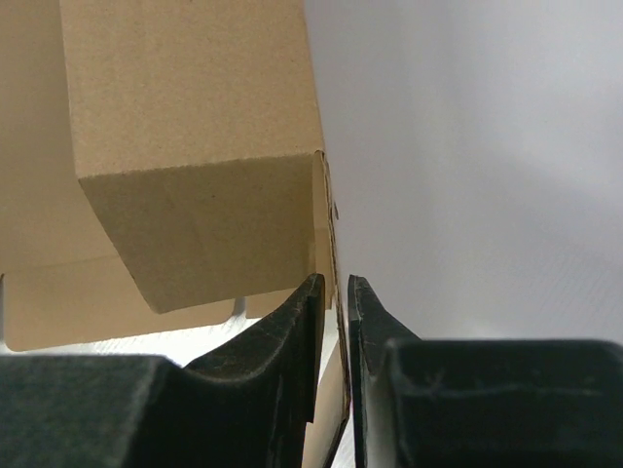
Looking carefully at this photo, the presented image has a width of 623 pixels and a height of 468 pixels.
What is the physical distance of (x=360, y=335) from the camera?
88 mm

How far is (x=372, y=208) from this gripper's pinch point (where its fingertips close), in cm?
14.4

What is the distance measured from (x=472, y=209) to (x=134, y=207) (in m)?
0.211

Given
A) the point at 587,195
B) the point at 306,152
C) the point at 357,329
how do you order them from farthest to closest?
the point at 587,195
the point at 306,152
the point at 357,329

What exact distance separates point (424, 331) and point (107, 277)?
218 millimetres

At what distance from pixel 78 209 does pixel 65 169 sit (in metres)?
0.032

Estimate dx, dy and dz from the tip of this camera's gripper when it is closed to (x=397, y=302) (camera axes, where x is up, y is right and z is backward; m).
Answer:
(-0.028, 0.049, -0.129)

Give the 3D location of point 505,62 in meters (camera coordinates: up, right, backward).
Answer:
(0.118, 0.134, -0.277)

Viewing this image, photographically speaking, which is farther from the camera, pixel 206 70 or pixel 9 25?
pixel 9 25

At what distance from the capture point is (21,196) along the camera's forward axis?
1.045 ft

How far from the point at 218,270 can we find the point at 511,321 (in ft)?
0.640

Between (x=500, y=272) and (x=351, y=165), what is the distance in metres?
0.123

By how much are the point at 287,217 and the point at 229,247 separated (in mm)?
28

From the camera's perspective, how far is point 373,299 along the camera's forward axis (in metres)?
0.114

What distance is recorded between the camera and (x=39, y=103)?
326mm

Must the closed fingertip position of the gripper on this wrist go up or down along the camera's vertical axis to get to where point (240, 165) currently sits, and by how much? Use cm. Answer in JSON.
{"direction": "up", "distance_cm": 3.9}

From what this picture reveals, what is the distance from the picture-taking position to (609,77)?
0.266m

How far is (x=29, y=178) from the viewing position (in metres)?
0.320

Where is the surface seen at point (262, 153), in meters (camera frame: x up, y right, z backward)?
(0.025, -0.015, -0.132)

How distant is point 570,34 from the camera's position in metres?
0.272

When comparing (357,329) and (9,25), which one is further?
(9,25)

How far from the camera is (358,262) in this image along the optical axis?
0.284 m

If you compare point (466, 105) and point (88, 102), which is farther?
point (466, 105)

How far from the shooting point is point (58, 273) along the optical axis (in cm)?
30.4

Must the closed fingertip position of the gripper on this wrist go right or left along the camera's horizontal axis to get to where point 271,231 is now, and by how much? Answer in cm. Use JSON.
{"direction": "left", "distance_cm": 2.4}

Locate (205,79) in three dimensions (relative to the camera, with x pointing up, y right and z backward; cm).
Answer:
(4.8, -3.3, -13.5)

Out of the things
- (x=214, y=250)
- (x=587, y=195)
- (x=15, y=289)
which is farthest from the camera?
(x=15, y=289)
